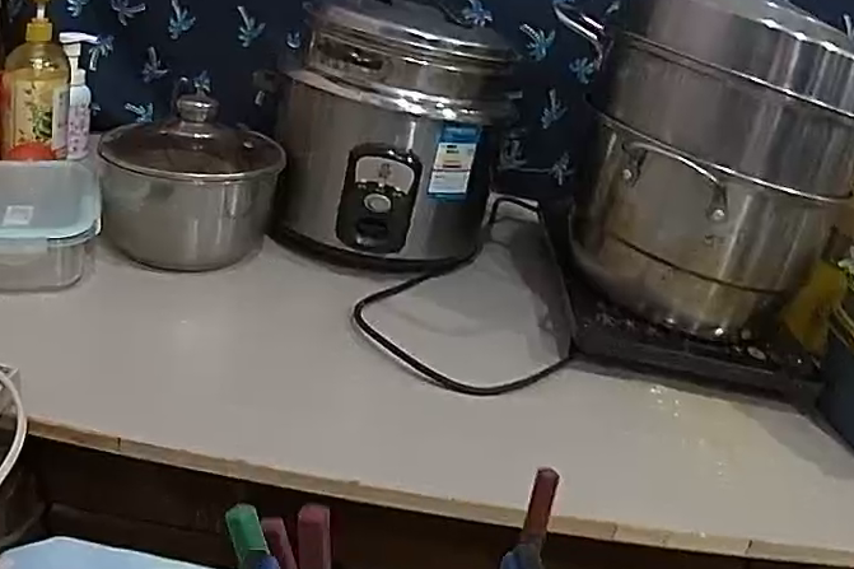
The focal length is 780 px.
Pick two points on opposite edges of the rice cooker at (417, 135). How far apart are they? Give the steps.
Actual size ≈ 22.5 cm
Edge pixels: (278, 120), (499, 144)
Apparent size = √((499 - 278)² + (144 - 120)²) = 222 px
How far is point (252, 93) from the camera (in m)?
1.01
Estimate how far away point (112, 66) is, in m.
1.01
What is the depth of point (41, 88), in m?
0.80
